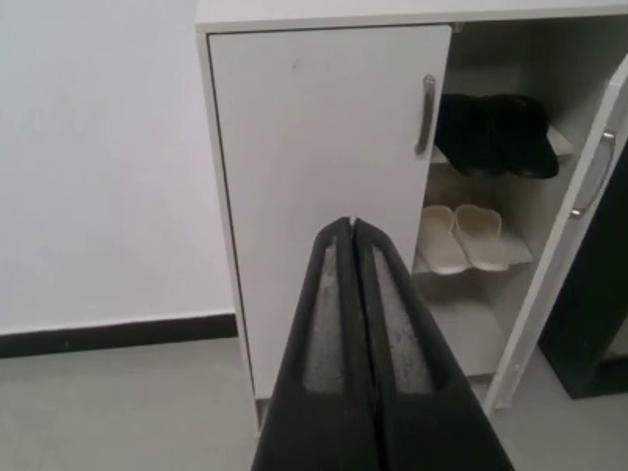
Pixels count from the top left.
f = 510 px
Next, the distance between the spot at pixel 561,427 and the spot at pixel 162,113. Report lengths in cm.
93.4 cm
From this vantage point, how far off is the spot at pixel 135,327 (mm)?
1080 mm
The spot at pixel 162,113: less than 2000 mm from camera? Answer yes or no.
Yes
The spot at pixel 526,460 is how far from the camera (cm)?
93.4 cm
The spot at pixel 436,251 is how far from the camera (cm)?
83.8 cm
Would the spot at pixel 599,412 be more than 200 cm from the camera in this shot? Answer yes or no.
No
